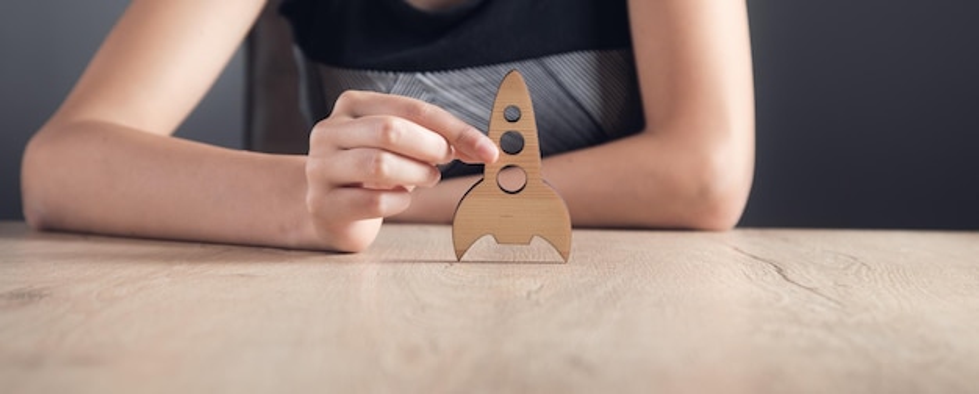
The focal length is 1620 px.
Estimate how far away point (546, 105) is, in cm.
161.5
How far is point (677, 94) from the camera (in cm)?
147.1
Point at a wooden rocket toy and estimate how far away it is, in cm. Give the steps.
Position in the image: (512, 197)
Edges: (512, 243), (515, 71)
Size in the image = √((515 − 512)² + (243 − 71)²) = 172 px
True size ≈ 11.7 cm
Distance = focal length × true size ÷ size in the image = 1620 × 11.7 ÷ 172 = 110.2 cm
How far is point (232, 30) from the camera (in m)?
1.574
